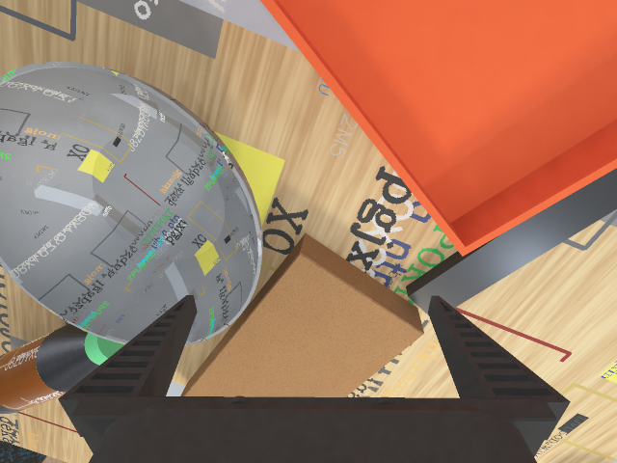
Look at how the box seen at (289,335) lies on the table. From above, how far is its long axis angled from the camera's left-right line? ~56°.
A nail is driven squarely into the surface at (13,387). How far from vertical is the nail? ~17°.
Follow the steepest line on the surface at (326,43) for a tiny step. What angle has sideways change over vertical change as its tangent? ~90°.
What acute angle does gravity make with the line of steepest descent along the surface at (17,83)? ~13°.
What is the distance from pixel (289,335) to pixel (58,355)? ~161 mm.
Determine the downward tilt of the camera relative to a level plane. ~62°.
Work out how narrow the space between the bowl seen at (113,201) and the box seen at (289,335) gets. ~15 mm.
